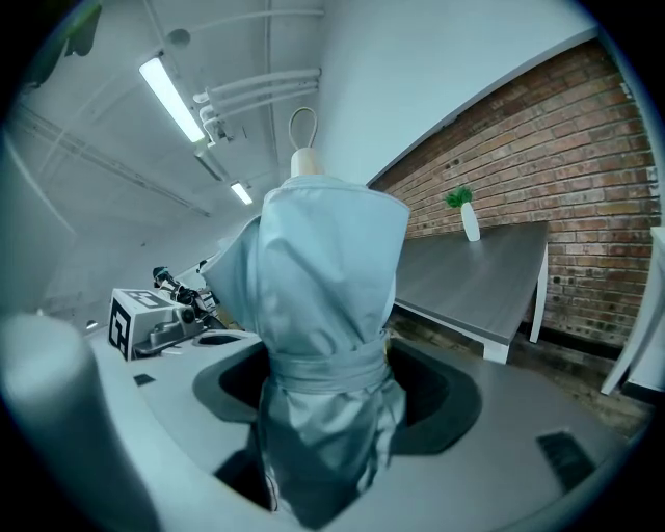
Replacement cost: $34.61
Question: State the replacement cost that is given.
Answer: The replacement cost is $34.61.

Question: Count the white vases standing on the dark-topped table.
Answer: One vase.

Question: How far is the umbrella at column 324, row 282 from me, looking through this camera?
Answer: Roughly 6.2 centimeters from the viewpoint.

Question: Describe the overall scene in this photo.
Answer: A folded light blue umbrella with a pale handle and a looped cord stands upright in a dark-rimmed opening in a light work surface. Behind it are a dark-topped table holding a white vase with a green plant, and a brick wall. On the left is a white box with black square markings, under a white ceiling with pipes and lit fixtures.

